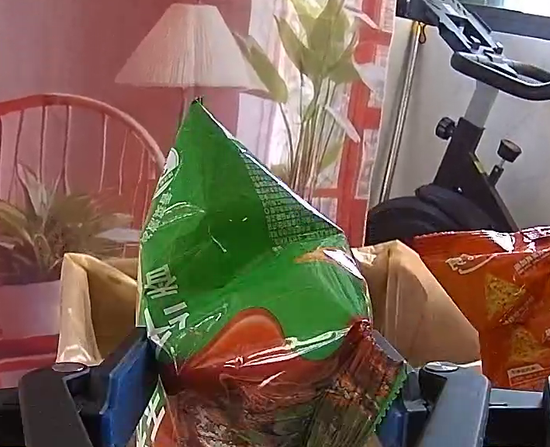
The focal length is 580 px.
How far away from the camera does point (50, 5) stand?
629mm

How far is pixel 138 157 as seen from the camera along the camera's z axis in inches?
31.20

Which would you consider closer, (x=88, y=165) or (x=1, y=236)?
(x=1, y=236)

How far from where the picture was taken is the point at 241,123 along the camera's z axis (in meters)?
0.907

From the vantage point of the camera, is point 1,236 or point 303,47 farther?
point 303,47

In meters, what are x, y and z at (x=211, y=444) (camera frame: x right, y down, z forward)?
(-0.016, 0.056, 0.140)

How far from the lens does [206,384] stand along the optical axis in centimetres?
13.7

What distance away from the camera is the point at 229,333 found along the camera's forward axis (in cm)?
14.0

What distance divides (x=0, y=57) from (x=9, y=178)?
0.498 ft

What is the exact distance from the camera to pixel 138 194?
81.2cm

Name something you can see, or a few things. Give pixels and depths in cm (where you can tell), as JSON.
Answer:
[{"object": "orange chip bag", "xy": [535, 300]}, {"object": "red chair", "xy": [6, 176], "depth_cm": 66.0}, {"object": "green snack bag", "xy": [240, 269]}, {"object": "brown cardboard box", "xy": [407, 292]}]

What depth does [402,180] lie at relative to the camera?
1.721 metres

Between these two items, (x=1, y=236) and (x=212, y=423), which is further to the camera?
(x=1, y=236)

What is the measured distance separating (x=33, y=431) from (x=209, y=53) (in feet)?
2.595

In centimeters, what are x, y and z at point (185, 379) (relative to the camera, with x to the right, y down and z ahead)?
(-2.2, 3.8, 13.8)

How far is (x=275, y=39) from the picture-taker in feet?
2.948

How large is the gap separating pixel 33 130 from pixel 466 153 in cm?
97.6

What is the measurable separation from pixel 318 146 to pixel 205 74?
301mm
